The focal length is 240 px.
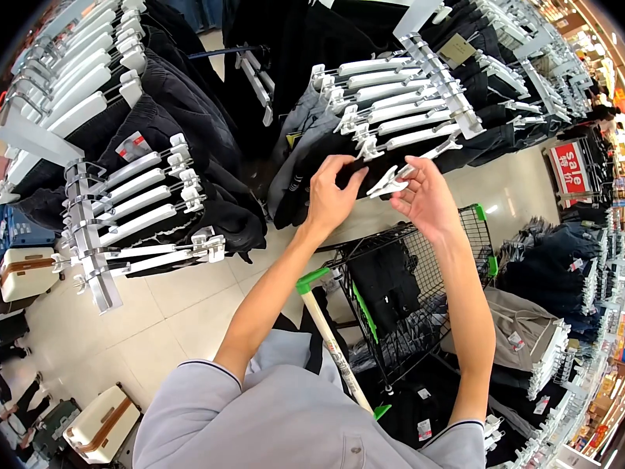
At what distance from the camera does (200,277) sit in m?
1.39

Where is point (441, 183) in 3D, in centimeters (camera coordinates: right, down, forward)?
(17.1, -7.0, 28.1)

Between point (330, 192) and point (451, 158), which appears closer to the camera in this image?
point (330, 192)

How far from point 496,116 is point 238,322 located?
2.838ft

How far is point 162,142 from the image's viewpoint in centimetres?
30.3

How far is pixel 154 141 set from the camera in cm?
29.9

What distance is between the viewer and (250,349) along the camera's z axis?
357 mm

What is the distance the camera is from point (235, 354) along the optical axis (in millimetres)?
308

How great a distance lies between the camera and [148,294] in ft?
3.96

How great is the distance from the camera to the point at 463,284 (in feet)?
0.94

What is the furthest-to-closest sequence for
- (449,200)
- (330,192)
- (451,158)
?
(451,158) → (330,192) → (449,200)

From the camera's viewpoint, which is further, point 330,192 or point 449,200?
point 330,192

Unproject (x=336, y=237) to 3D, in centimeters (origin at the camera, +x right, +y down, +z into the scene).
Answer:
(15.1, 1.8, 152.2)

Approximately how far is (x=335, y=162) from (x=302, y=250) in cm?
15.3

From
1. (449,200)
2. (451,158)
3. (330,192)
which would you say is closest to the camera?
(449,200)

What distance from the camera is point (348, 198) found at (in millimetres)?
379

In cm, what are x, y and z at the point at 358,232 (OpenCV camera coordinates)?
(30.7, -1.3, 158.4)

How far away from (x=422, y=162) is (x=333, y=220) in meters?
0.17

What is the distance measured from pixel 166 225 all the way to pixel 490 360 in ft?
1.93

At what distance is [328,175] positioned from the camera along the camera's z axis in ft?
1.21

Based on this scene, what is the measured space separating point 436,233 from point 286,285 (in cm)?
24.8

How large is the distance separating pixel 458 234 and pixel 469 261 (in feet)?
0.15
